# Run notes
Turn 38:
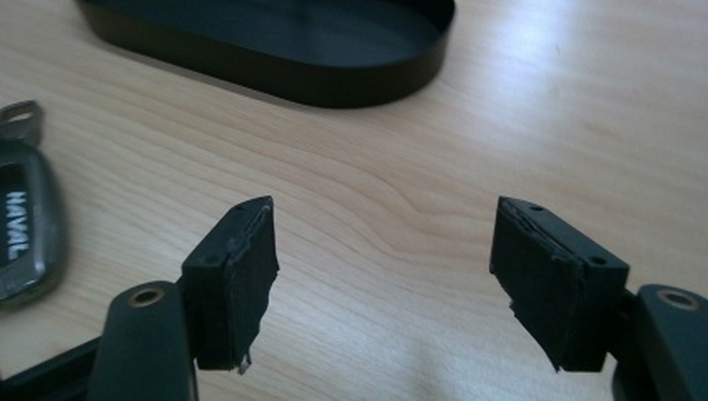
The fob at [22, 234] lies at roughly one hundred forty-nine millimetres from the camera.
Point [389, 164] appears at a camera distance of one hundred ninety-eight millimetres.
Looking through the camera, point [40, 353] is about one hundred thirty-seven millimetres away.
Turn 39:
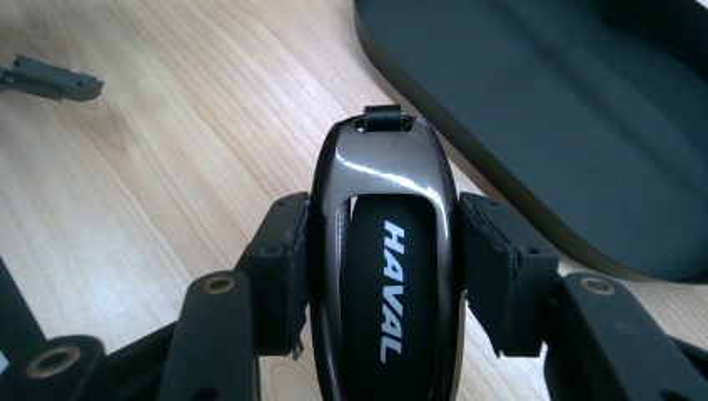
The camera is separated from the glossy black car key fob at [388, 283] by eighty-three millimetres.
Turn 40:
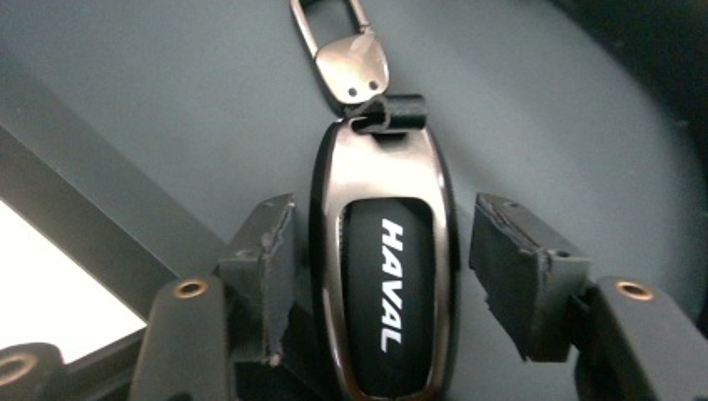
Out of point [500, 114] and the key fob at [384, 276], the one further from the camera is point [500, 114].
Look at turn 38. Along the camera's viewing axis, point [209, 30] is two hundred seventy-three millimetres out.
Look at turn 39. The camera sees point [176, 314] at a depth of two hundred sixteen millimetres.
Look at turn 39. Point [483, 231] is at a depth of seventy-eight millimetres.
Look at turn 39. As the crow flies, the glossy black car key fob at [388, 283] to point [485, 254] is twenty-two millimetres.
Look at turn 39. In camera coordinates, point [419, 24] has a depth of two hundred fifty-one millimetres.
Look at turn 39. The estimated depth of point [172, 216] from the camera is two hundred thirty millimetres.
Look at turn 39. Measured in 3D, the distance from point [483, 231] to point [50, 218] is two hundred seventy-three millimetres.
